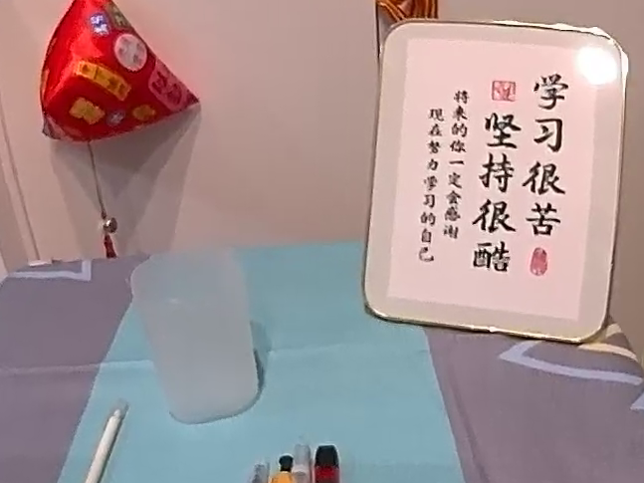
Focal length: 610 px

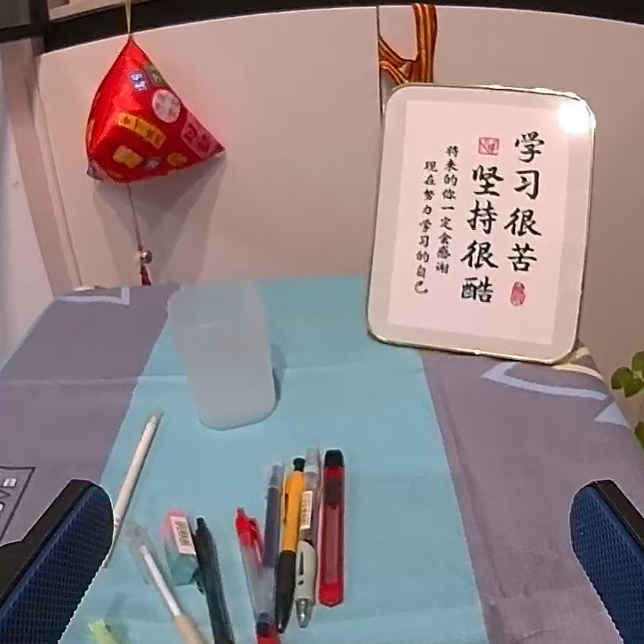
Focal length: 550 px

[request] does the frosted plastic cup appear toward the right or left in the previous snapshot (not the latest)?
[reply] Left
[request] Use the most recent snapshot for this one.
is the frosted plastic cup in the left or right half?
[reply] Left
